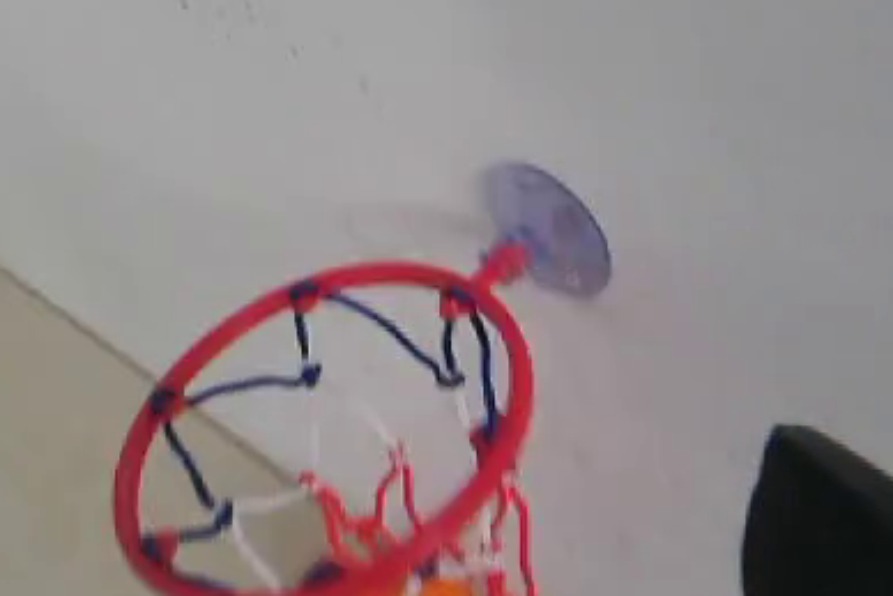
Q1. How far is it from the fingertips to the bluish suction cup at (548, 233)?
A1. 0.16 m

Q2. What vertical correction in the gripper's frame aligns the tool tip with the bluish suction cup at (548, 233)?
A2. down 0.03 m

